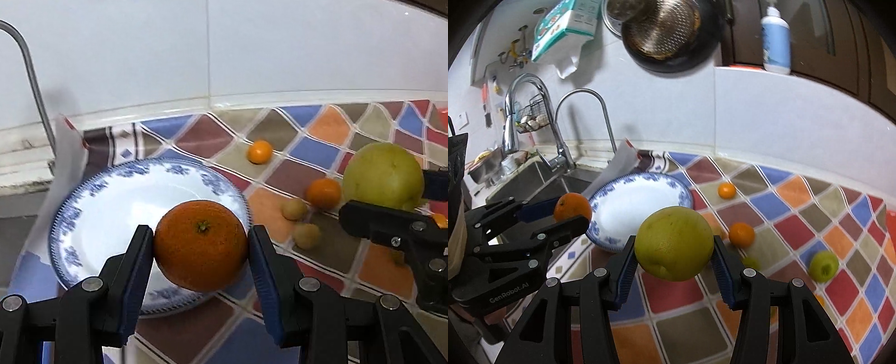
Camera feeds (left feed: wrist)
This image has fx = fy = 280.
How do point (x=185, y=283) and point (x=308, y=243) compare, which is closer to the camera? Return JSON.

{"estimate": "point (x=185, y=283)"}

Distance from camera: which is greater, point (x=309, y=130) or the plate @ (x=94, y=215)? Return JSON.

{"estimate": "point (x=309, y=130)"}

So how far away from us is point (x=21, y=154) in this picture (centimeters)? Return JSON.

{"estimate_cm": 36.8}

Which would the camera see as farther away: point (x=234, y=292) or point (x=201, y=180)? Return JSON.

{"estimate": "point (x=201, y=180)"}

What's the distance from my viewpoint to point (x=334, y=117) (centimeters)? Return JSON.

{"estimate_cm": 44.6}

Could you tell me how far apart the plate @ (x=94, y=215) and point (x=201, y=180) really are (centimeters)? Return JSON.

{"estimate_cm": 13.5}

